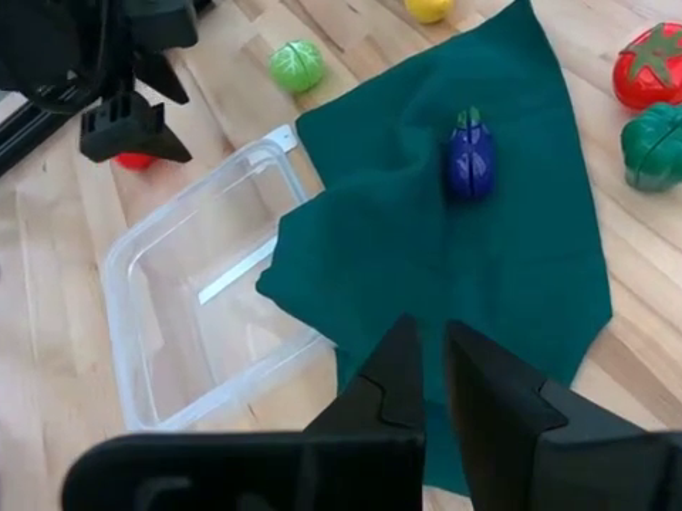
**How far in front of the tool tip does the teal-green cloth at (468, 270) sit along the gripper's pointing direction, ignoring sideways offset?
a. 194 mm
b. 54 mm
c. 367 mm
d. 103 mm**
a

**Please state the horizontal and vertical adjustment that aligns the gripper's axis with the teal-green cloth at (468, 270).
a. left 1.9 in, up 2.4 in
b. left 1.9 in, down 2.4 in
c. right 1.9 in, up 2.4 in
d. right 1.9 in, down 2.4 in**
d

